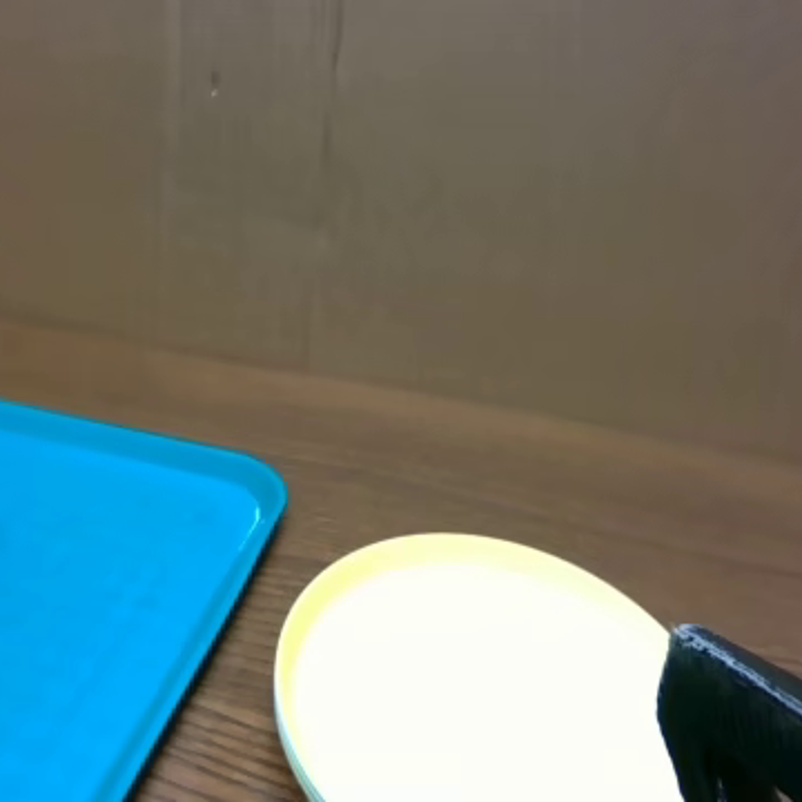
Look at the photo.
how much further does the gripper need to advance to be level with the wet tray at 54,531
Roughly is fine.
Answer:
27 centimetres
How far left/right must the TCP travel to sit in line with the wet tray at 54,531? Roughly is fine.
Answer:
15 centimetres left
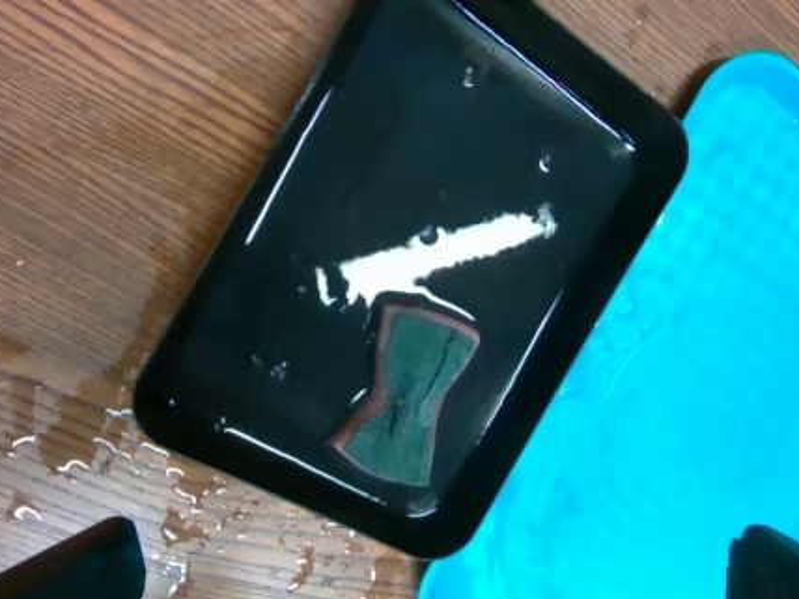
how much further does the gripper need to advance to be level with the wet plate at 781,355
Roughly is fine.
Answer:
29 centimetres
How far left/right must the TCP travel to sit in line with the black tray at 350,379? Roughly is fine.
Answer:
5 centimetres left
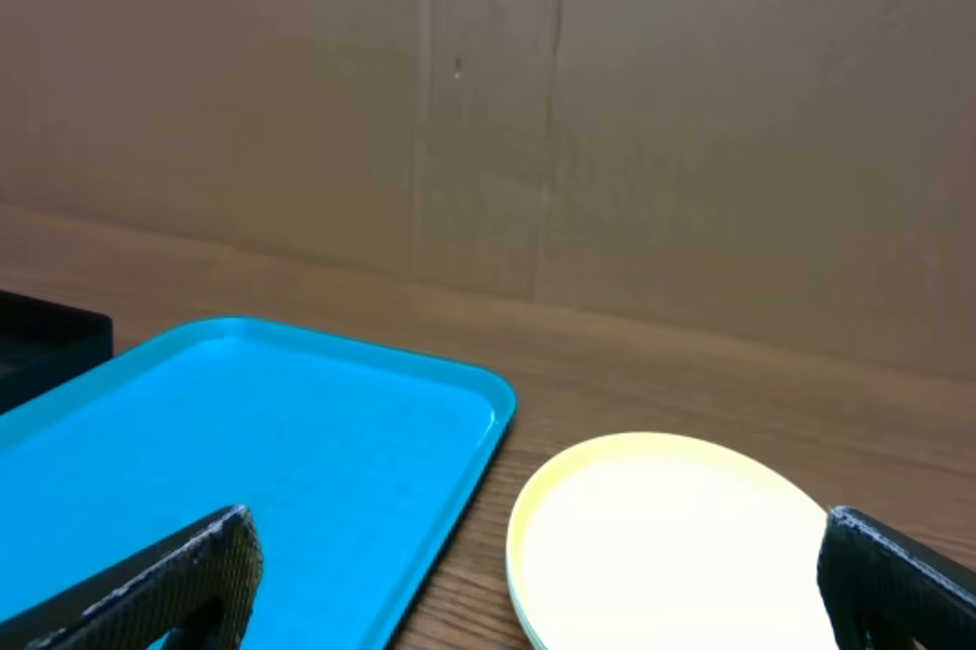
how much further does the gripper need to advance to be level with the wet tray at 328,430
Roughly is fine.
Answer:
27 centimetres
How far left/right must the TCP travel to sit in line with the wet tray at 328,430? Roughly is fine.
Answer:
15 centimetres left
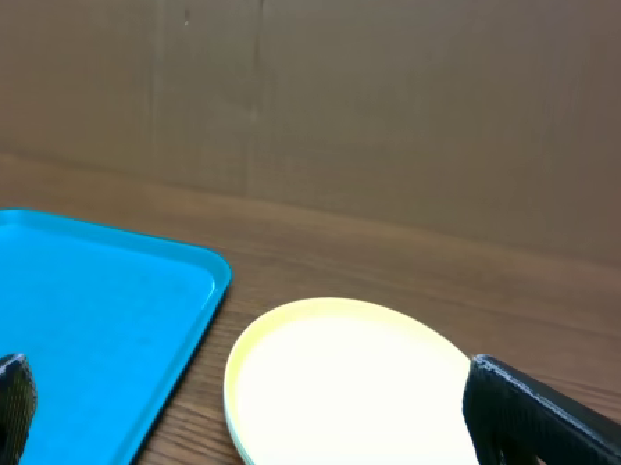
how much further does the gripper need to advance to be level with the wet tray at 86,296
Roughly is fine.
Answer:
27 centimetres
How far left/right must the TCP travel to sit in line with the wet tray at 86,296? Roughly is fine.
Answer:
15 centimetres left
